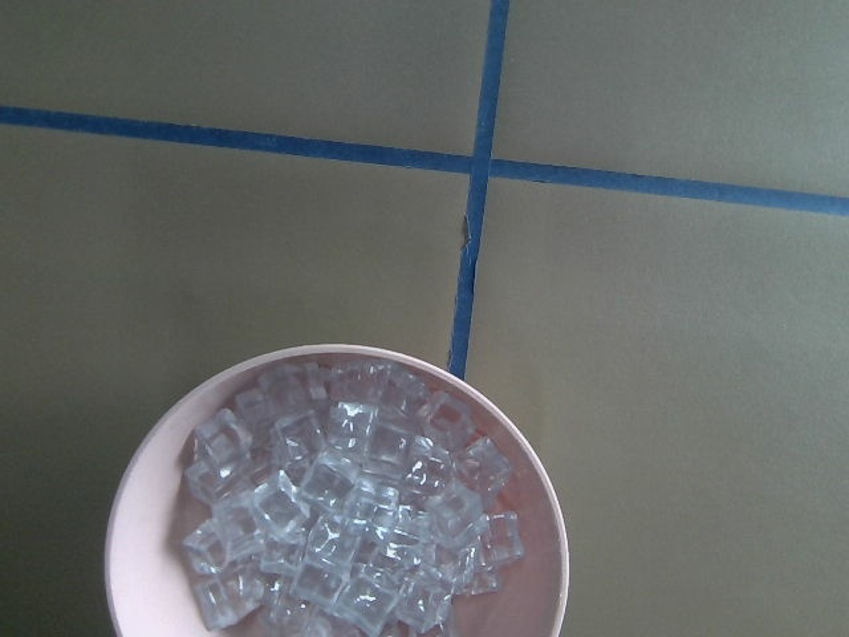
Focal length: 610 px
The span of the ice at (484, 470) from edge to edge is 2.2 cm.
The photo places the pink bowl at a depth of 28.7 cm.
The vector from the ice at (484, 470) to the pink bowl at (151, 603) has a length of 16.9 cm.
